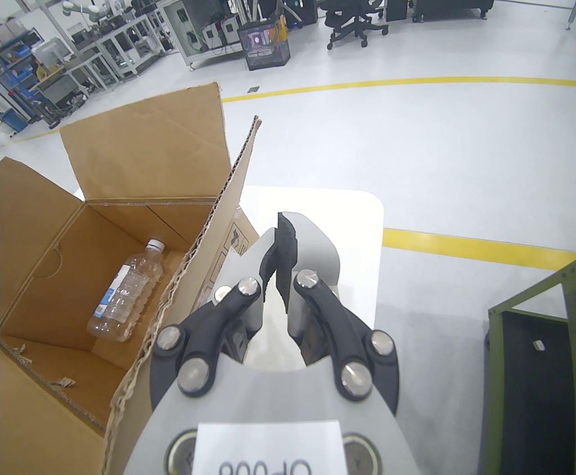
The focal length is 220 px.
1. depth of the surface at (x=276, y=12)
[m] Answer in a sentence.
Relative to the camera, the surface at (x=276, y=12) sits at a depth of 2.490 m.
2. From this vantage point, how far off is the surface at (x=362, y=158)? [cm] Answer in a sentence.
Seen from the camera, the surface at (x=362, y=158) lies at a depth of 127.9 cm.
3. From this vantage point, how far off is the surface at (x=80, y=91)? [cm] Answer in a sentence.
The estimated depth of the surface at (x=80, y=91) from the camera is 393.0 cm.
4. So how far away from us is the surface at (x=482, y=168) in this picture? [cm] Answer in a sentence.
The surface at (x=482, y=168) has a depth from the camera of 103.3 cm.
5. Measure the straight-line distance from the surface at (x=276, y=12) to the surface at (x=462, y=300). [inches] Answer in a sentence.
The real-world distance between the surface at (x=276, y=12) and the surface at (x=462, y=300) is approximately 138.0 in.
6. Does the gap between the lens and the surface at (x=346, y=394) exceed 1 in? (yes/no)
yes
